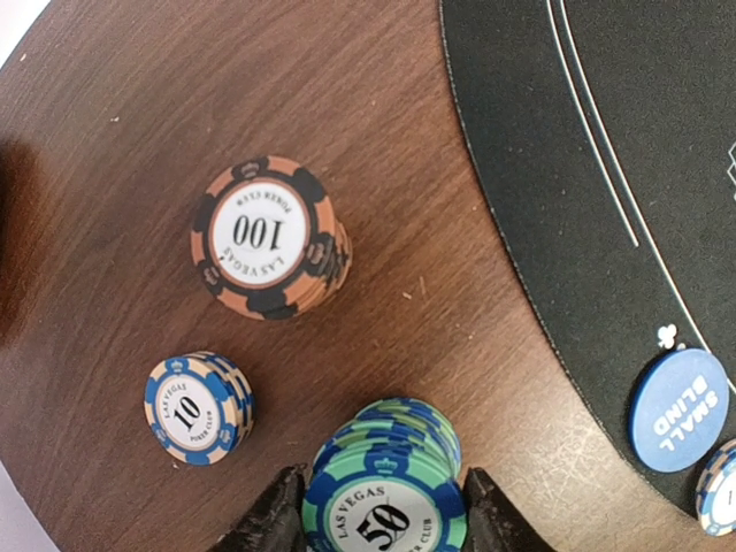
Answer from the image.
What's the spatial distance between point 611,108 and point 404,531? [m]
about 0.155 metres
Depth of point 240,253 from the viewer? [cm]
about 9.3 centimetres
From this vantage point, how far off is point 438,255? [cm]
about 12.7 centimetres
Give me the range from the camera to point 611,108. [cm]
about 11.8 centimetres
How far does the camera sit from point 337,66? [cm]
about 13.4 centimetres
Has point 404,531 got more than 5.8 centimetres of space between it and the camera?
yes
